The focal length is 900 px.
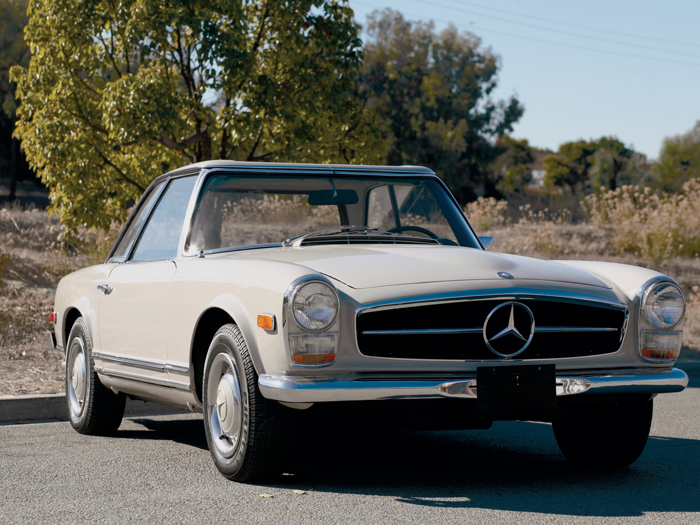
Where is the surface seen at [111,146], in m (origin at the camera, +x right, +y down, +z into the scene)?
(-2.85, -1.39, 10.70)

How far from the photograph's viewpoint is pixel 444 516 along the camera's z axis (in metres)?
3.76

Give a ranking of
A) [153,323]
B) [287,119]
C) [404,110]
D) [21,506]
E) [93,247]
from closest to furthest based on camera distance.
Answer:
[21,506] → [153,323] → [287,119] → [93,247] → [404,110]

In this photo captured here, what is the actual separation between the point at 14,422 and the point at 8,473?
2114mm

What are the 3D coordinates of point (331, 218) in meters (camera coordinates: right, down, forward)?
(-0.12, -0.28, 5.67)

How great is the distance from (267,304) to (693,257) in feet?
55.5

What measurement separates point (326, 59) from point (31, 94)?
3575mm

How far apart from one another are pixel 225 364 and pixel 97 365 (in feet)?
5.87

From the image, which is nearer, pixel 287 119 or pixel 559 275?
pixel 559 275

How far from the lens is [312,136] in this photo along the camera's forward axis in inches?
412

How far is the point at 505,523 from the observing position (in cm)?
365

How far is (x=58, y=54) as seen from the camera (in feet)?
33.7

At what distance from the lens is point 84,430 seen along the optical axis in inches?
237

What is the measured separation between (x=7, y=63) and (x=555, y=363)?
3537 cm

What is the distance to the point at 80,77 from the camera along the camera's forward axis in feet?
34.6

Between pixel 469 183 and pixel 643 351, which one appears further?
pixel 469 183

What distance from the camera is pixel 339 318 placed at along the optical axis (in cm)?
392

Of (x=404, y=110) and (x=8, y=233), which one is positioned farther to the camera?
(x=404, y=110)

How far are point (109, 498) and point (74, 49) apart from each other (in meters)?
7.30

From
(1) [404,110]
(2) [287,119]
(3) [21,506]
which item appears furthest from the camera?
(1) [404,110]

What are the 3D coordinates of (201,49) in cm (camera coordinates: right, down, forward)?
(-168, -241, 1012)

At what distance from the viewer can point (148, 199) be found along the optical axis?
20.6ft

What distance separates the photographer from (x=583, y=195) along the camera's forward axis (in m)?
64.9
